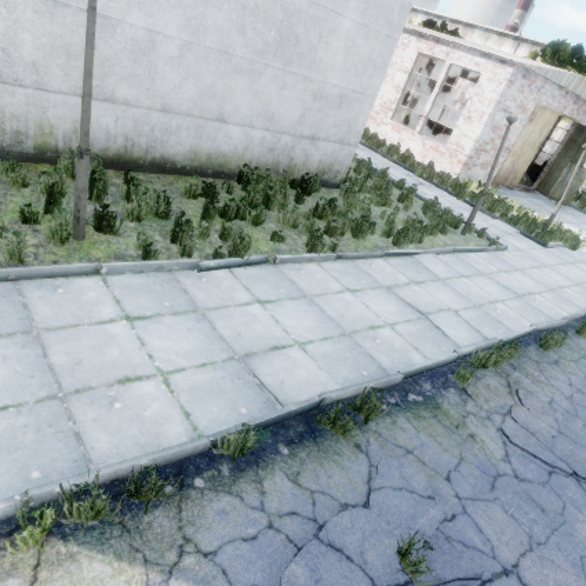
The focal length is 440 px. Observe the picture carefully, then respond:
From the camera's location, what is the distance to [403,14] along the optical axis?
11.3 metres

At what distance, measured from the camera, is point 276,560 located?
3408mm

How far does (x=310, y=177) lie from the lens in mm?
11737

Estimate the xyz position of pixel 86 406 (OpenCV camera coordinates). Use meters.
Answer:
(-1.97, 1.08, 4.08)

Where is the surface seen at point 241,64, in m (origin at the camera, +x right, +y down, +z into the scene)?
(-1.08, -4.73, 9.56)

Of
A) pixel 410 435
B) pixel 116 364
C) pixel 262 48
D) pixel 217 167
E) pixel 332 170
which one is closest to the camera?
pixel 116 364

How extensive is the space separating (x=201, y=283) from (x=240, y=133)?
5221 mm

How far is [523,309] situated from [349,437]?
693cm

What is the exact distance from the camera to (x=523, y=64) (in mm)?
18659

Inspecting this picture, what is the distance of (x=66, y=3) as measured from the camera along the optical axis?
729 cm

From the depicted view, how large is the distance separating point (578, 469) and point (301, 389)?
12.4ft

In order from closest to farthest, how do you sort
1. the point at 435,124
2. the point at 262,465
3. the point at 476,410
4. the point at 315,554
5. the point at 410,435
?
the point at 315,554, the point at 262,465, the point at 410,435, the point at 476,410, the point at 435,124

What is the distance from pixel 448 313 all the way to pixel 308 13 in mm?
6974

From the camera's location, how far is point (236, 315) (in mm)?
6170

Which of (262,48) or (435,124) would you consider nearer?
(262,48)

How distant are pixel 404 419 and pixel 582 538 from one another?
2.20 metres

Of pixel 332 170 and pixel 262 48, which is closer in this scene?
pixel 262 48

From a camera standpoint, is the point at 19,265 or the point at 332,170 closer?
the point at 19,265

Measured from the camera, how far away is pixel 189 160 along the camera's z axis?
10053mm

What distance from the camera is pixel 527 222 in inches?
683

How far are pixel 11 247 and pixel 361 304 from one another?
5.24m

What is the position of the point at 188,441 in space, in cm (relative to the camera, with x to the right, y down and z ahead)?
(-96, 137, 394)

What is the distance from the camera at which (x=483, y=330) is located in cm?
836
